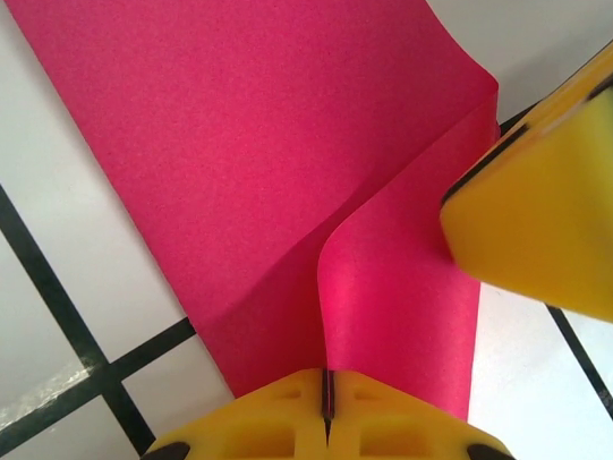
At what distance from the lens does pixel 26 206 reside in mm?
87

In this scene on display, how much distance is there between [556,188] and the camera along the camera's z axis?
62 millimetres

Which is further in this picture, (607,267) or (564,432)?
(564,432)

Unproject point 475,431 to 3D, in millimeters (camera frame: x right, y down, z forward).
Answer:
(26, 30, 66)

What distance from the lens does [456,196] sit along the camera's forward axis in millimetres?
82

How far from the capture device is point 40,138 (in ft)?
0.29

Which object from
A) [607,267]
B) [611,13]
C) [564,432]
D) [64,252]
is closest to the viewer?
[607,267]

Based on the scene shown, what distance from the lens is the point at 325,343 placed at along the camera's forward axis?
97mm

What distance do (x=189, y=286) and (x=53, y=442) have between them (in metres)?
0.04

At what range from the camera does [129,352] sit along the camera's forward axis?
0.287 feet

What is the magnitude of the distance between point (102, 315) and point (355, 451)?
0.05 m

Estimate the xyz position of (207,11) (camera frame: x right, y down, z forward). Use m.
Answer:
(-0.023, -0.050, 0.103)

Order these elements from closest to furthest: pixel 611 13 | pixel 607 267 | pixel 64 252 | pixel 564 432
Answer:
1. pixel 607 267
2. pixel 64 252
3. pixel 564 432
4. pixel 611 13

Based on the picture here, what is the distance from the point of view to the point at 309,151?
10.4 cm

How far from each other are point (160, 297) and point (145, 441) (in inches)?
1.07

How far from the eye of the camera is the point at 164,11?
10.0cm

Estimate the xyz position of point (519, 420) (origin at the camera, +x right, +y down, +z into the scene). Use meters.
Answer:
(0.054, 0.048, 0.110)

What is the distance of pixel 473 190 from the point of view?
77 millimetres

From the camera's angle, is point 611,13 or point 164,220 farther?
point 611,13

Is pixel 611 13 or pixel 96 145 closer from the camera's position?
pixel 96 145

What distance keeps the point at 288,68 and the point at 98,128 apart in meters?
0.04

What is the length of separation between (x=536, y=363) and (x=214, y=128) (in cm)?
10.0

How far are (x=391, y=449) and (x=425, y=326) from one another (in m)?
0.04
